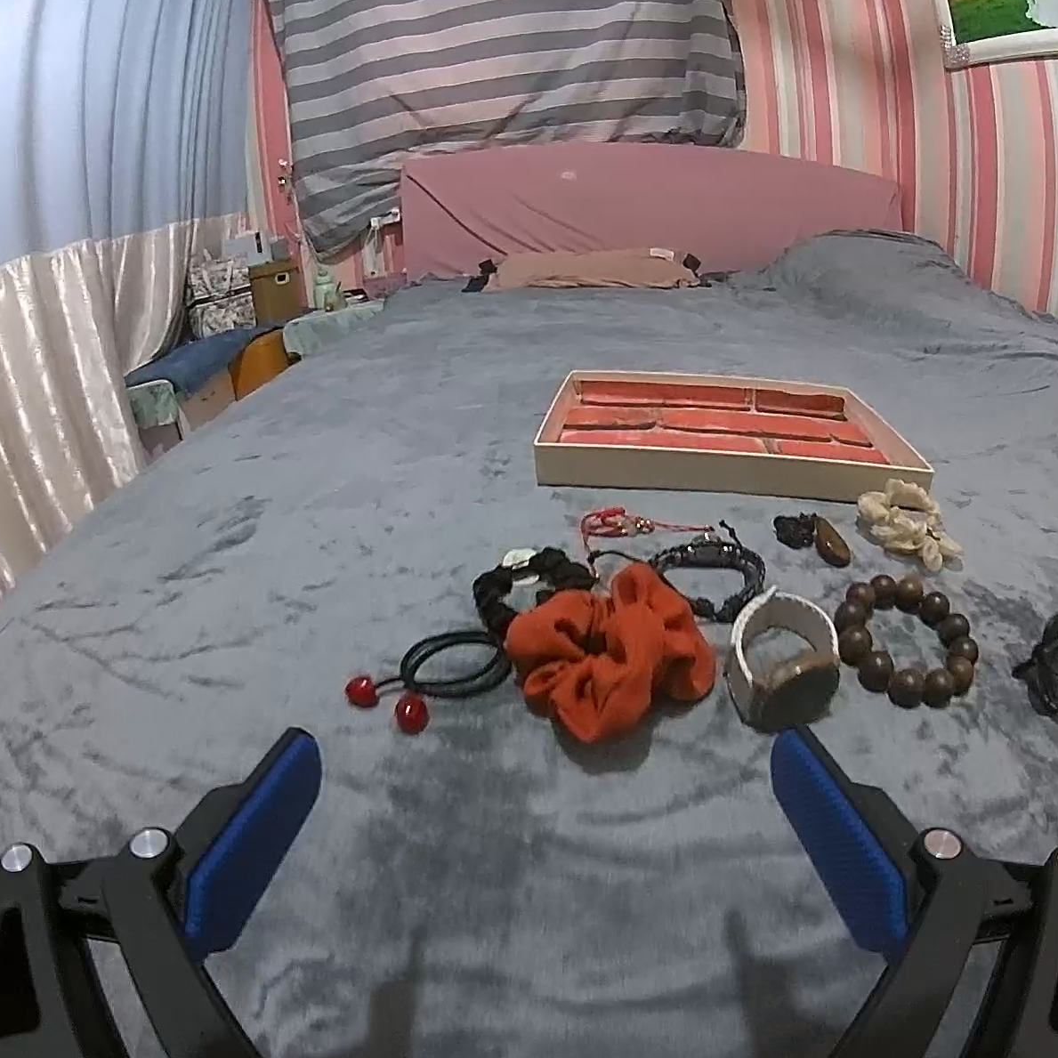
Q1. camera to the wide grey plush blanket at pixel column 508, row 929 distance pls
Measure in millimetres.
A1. Around 159 mm.

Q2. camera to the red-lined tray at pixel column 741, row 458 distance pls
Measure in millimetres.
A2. Around 389 mm.

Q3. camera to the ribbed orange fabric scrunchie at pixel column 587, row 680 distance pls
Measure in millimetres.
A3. Around 224 mm.

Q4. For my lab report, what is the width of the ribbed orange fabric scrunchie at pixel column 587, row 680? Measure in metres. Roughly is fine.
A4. Around 0.09 m.

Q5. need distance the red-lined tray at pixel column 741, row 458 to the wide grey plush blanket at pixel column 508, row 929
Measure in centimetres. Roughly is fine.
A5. Around 35 cm.

